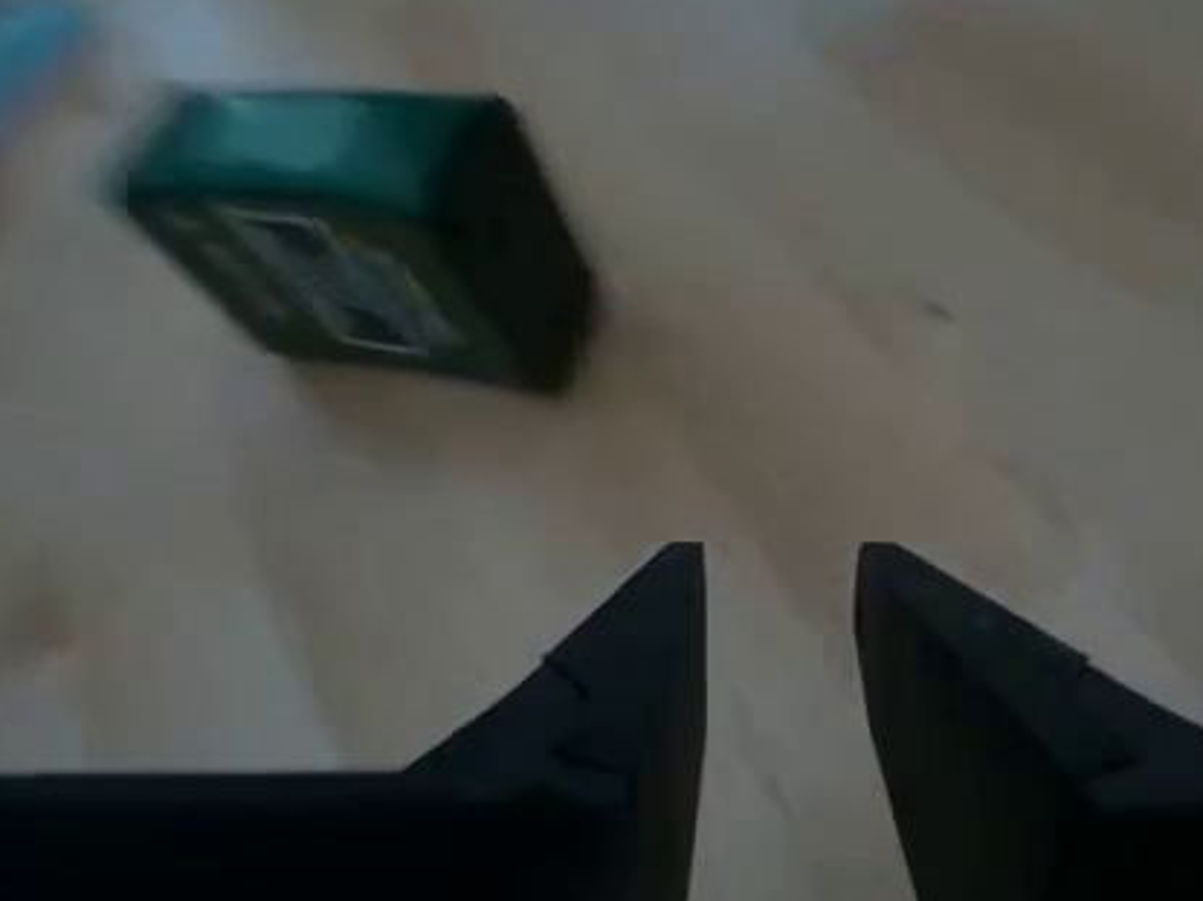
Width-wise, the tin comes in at 9cm.
